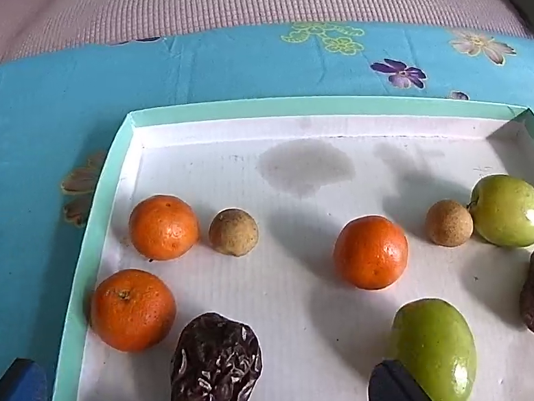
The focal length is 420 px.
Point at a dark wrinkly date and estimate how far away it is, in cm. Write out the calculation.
Pixel: (215, 362)
Edges: (171, 366), (248, 396)
Size in the image = √((248 - 171)² + (396 - 366)²) = 83 px
Actual size ≈ 3.4 cm
Depth = focal length × actual size / size in the image = 420 × 3.4 / 83 = 17.2 cm
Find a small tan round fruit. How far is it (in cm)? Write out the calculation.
Pixel: (235, 235)
Edges: (209, 227), (258, 236)
Size in the image = √((258 - 209)² + (236 - 227)²) = 50 px
Actual size ≈ 2.5 cm
Depth = focal length × actual size / size in the image = 420 × 2.5 / 50 = 21.0 cm
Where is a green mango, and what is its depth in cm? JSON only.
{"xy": [430, 337], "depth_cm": 14.7}
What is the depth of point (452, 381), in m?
0.139
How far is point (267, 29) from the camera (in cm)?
36.9
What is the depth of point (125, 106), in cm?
32.2
